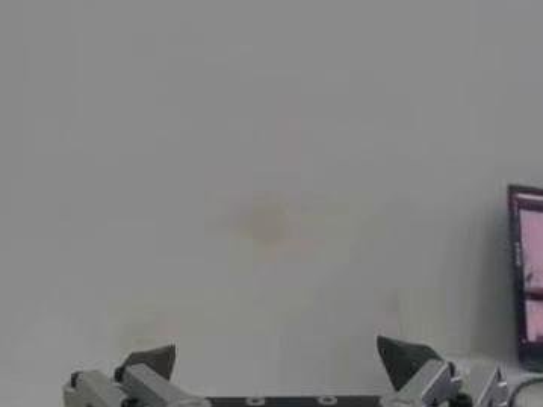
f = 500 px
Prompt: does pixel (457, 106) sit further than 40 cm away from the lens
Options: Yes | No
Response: Yes

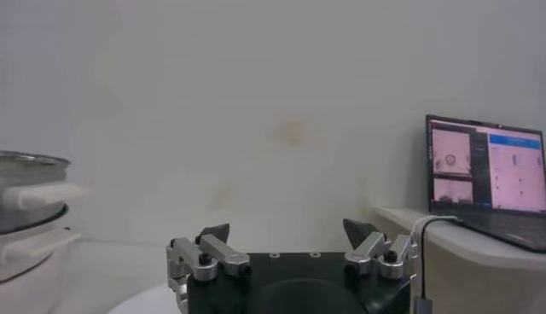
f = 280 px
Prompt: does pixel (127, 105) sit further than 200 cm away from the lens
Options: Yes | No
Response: No

